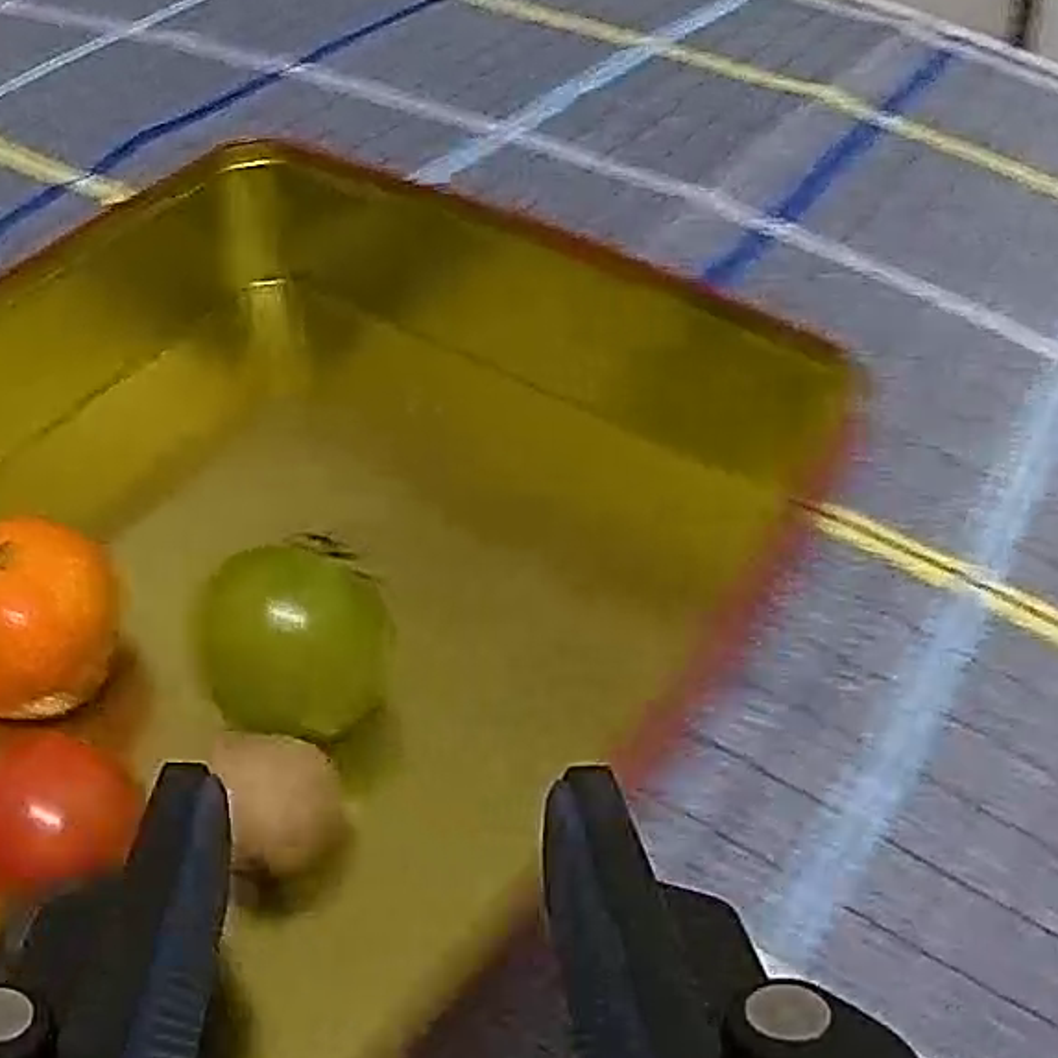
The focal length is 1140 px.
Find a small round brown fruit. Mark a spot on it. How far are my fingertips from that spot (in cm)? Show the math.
Where the fingertips would meet: pixel (385, 816), depth ≈ 12.9 cm
Small round brown fruit: pixel (281, 789), depth ≈ 18.5 cm
Ahead = object depth - fingertip depth = 18.5 - 12.9 = 5.6 cm
Right of the fingertips ≈ -1.7 cm
Down from the fingertips ≈ 1.1 cm
Straight-line distance = √(ahead² + right² + down²) = √(5.6² + (-1.7)² + 1.1²) = 6.0 cm
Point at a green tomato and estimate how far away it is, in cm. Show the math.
Position in the image: (292, 623)
Opposite edges: (281, 733), (303, 540)
Apparent size = √((303 - 281)² + (733 - 540)²) = 194 px
Actual size ≈ 3.5 cm
Distance = focal length × actual size / apparent size = 1140 × 3.5 / 194 = 20.6 cm
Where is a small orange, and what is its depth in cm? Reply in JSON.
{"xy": [24, 606], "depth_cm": 20.5}
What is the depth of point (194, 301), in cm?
30.1
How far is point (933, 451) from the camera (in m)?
0.262
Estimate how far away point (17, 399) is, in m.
0.267
